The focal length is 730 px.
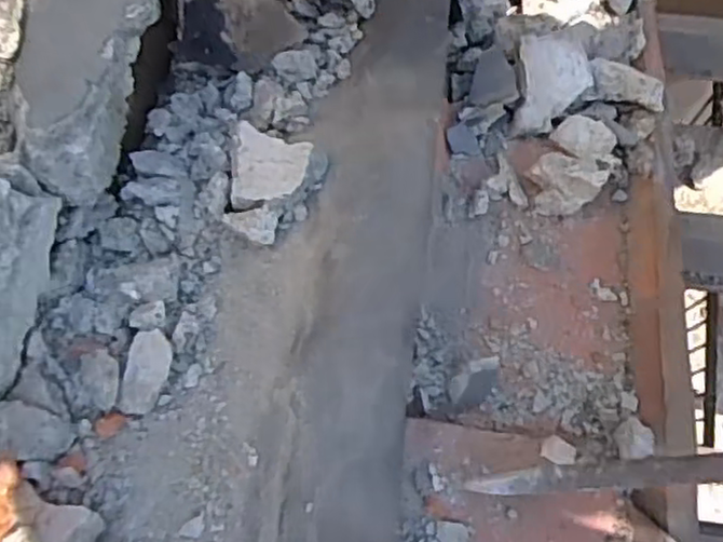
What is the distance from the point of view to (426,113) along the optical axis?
433 mm

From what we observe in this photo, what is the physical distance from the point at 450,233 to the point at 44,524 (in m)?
0.27

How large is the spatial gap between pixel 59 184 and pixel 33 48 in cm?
6.8

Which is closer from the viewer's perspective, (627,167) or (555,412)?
(555,412)

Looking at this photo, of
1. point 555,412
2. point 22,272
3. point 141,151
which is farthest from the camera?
point 141,151

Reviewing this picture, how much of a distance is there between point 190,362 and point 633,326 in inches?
9.84

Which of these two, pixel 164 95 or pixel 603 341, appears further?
pixel 164 95

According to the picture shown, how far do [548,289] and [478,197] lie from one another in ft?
0.24

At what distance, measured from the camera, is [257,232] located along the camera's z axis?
394mm

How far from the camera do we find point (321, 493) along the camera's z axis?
316mm

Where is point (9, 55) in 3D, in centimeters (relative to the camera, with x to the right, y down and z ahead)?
(-19.8, -12.1, 41.2)

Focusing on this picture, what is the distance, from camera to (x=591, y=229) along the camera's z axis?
0.46 m

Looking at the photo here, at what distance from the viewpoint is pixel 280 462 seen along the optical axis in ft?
1.07

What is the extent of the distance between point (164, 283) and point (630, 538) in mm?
259

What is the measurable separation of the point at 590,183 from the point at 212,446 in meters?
0.27

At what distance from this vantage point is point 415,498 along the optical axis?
1.156ft

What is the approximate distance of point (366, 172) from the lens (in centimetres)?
40.3

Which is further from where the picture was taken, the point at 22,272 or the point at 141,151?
the point at 141,151

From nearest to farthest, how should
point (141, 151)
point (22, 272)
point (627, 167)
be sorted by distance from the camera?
point (22, 272)
point (141, 151)
point (627, 167)

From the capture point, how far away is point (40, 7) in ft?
1.24

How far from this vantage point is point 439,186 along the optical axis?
1.504 feet

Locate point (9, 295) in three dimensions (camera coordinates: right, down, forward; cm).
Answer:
(-16.1, 1.1, 33.6)

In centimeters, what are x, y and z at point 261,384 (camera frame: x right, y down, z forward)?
(-4.8, 5.4, 35.1)
